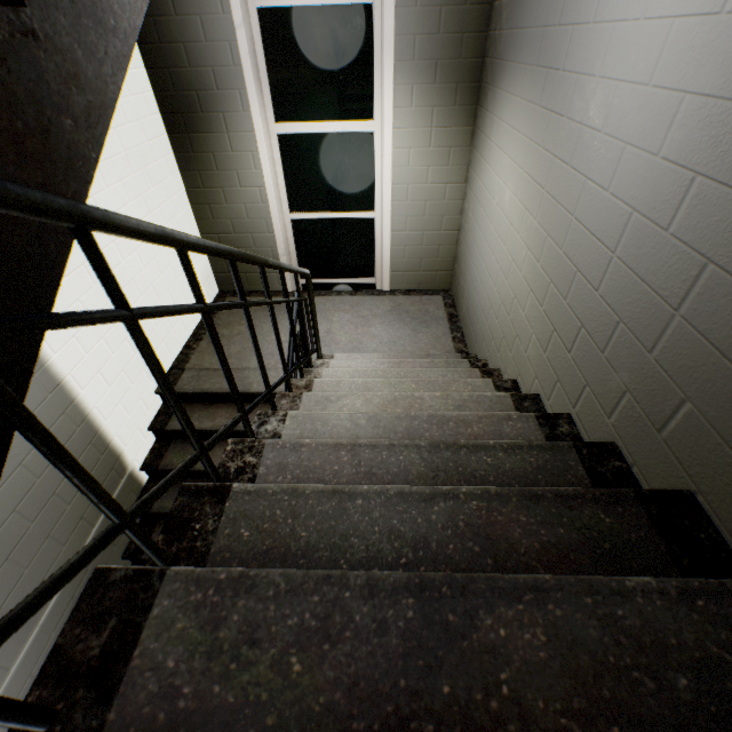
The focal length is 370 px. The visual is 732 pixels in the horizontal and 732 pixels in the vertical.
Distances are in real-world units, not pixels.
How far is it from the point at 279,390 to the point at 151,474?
136 cm

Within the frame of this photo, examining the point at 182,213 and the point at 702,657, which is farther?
the point at 182,213

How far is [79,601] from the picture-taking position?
2.39ft

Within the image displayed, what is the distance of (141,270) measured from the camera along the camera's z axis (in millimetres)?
3229

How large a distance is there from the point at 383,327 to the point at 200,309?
308cm

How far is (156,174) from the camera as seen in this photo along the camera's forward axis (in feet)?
11.3

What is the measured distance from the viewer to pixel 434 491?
108cm

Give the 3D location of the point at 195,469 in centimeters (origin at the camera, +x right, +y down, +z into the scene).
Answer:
(-149, 90, 318)

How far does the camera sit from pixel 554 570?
0.91 m

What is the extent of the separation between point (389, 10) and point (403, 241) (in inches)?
76.7

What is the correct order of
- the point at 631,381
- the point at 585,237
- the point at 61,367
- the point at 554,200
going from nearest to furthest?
the point at 631,381
the point at 585,237
the point at 554,200
the point at 61,367

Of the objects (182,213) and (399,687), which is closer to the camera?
(399,687)

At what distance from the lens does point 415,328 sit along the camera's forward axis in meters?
4.04

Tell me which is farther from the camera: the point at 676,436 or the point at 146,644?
the point at 676,436

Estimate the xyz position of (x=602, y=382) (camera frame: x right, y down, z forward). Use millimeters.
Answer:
(955, 67, 1480)

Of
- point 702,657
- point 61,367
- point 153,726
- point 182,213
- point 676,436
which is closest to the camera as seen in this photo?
point 153,726

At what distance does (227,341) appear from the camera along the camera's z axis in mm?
3959

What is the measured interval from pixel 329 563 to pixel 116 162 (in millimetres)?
3474

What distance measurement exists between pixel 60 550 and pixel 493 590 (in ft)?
9.61

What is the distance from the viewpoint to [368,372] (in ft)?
9.05

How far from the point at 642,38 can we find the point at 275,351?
10.9 ft

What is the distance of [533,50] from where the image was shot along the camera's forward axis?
215 centimetres

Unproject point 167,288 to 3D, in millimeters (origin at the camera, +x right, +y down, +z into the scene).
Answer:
(-1966, -765, 3627)
